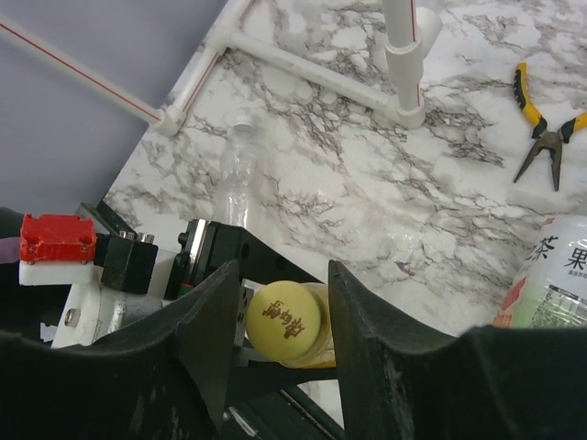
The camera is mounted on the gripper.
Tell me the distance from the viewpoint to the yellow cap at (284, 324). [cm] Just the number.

12.9

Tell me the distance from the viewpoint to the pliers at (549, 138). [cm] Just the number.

40.9

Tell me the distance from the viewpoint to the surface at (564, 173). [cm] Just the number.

40.7

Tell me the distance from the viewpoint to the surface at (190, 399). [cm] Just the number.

8.7

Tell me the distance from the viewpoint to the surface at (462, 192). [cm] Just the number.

44.4

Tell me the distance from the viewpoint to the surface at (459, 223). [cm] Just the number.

43.9

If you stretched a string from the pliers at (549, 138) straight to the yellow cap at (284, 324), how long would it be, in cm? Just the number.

42.8

